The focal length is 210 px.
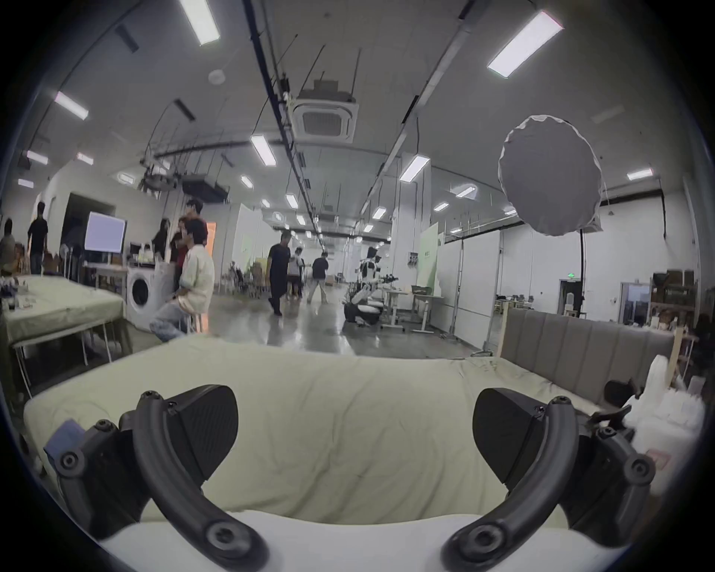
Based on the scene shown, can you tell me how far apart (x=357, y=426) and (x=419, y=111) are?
4706 mm

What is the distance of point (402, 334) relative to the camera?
3638mm

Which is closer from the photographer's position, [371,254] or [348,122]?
[348,122]

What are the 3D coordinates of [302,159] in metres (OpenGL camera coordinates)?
(-2.085, 4.860, -6.925)

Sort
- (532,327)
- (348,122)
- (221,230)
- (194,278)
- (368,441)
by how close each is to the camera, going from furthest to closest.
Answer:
1. (221,230)
2. (348,122)
3. (194,278)
4. (532,327)
5. (368,441)

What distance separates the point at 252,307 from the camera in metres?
4.501

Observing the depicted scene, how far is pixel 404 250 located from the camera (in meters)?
6.453

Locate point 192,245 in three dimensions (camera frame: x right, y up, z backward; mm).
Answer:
(-1398, 352, -1420)

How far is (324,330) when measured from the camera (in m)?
3.520

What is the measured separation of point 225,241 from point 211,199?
1626 millimetres

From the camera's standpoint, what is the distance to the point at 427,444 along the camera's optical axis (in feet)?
1.437

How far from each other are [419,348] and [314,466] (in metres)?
2.811

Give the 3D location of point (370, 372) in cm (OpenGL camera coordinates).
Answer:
(6.0, -38.8, -90.9)

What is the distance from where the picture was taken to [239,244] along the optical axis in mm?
6384

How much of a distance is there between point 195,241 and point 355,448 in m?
1.877

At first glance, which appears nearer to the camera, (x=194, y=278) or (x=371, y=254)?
(x=194, y=278)

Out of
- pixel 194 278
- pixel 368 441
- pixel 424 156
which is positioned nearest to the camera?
pixel 368 441

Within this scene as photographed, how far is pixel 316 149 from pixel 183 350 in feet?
25.265

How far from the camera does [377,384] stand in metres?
0.793

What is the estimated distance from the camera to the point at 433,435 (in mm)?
472

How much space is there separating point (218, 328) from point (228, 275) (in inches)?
150.68

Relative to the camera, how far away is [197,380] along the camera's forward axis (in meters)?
0.556
